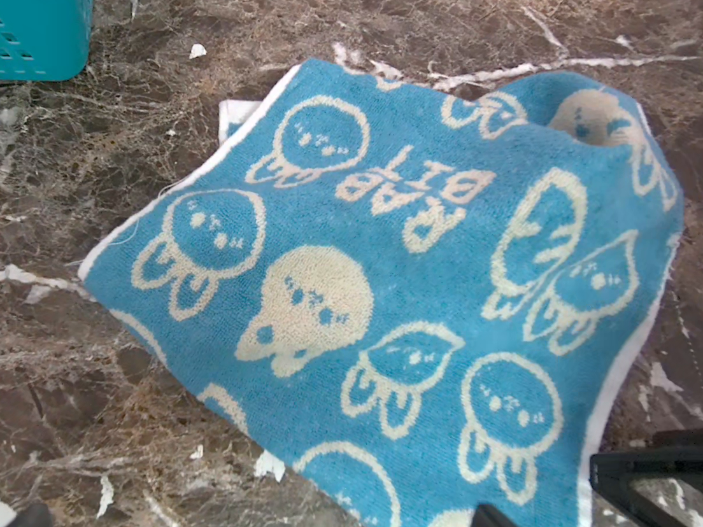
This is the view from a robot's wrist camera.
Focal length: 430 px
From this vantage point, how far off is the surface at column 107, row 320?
0.193 m
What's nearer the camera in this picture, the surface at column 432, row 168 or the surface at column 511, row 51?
The surface at column 432, row 168
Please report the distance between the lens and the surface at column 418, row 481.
0.203 m
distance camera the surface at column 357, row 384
0.209 m
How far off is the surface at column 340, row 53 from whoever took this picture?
0.267 m
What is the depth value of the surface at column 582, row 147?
0.192 m
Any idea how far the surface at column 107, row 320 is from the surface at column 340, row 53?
0.196 m
